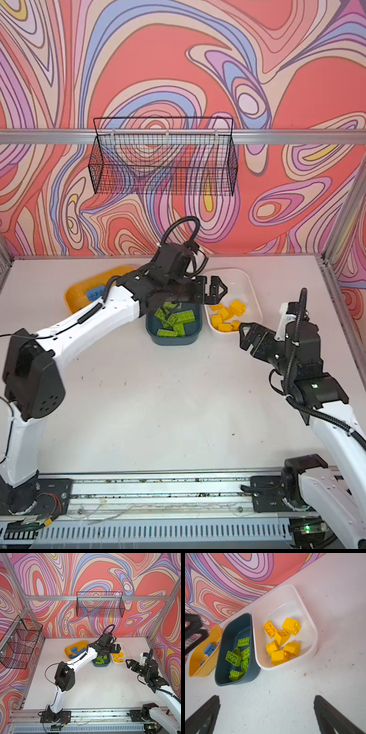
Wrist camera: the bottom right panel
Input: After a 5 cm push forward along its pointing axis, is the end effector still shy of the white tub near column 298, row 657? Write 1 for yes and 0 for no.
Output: 1
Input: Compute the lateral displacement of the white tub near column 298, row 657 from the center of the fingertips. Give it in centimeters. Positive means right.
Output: 7.1
